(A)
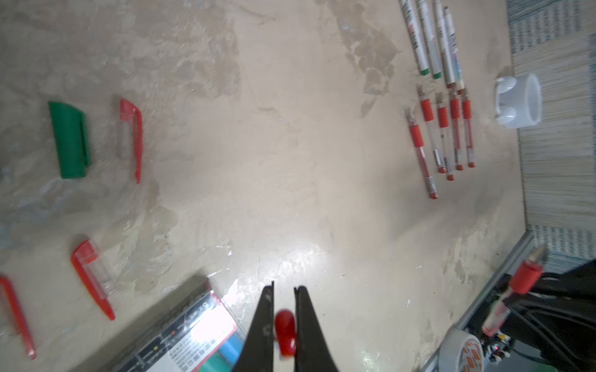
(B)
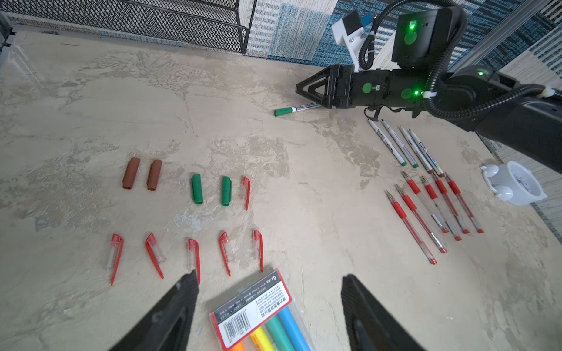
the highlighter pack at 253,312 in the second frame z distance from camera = 241 mm
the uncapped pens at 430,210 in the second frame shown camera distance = 447 mm
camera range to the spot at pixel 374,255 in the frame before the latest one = 265 mm
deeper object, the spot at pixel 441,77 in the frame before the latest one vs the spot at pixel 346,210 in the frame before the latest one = the spot at pixel 441,77 in the frame before the latest one
